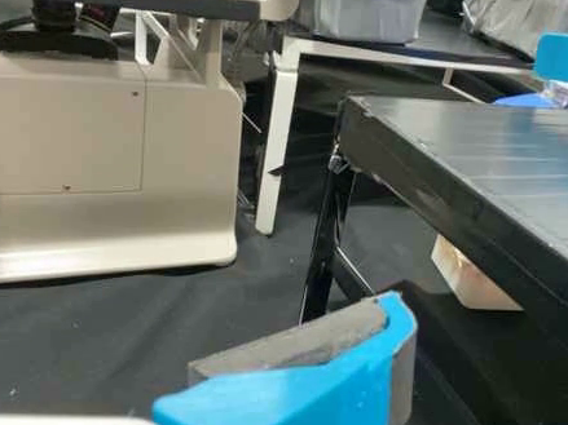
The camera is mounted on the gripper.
Checking the point at (x=88, y=386) against the point at (x=507, y=222), the one with less depth is the point at (x=507, y=222).
From the camera's viewpoint, the farther of the point at (x=197, y=66) and the point at (x=560, y=195) is the point at (x=197, y=66).
The direct distance between the point at (x=227, y=105) and the point at (x=88, y=386) works out to 0.188 m.
